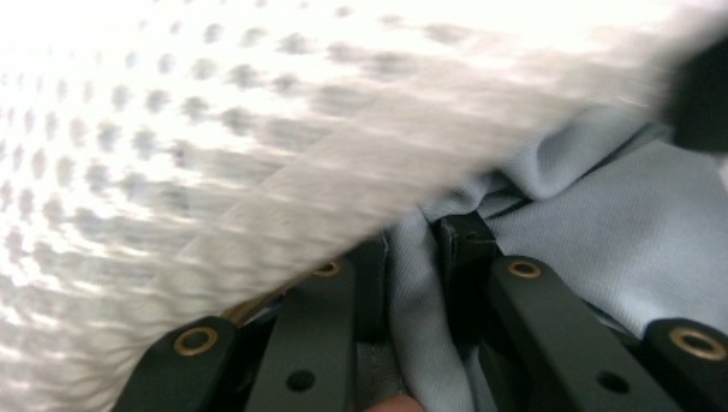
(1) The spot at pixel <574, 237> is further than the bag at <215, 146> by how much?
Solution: 37 mm
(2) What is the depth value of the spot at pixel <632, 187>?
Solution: 99 mm
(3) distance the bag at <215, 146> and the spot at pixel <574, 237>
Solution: 94 mm
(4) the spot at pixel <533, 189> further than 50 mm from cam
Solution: yes
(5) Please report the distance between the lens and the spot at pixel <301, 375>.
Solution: 52 mm
